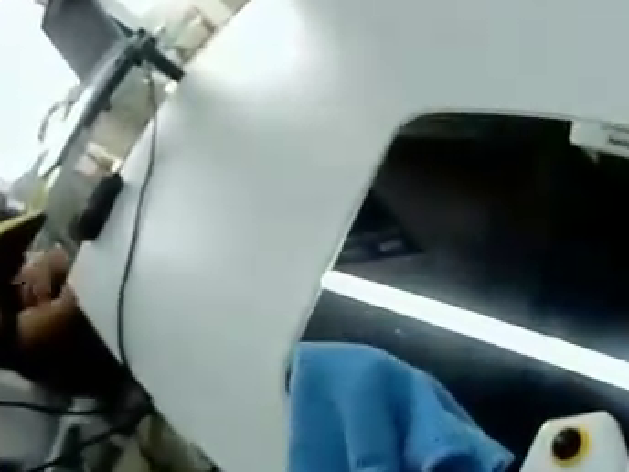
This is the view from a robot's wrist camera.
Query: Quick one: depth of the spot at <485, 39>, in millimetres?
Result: 206mm
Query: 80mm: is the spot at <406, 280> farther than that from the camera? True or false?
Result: true
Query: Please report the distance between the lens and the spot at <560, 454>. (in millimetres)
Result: 85mm
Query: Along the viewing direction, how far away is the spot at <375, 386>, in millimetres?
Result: 117mm
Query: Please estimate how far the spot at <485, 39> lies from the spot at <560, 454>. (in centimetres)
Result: 23.0cm
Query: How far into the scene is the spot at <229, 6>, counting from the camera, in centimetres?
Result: 382.8cm
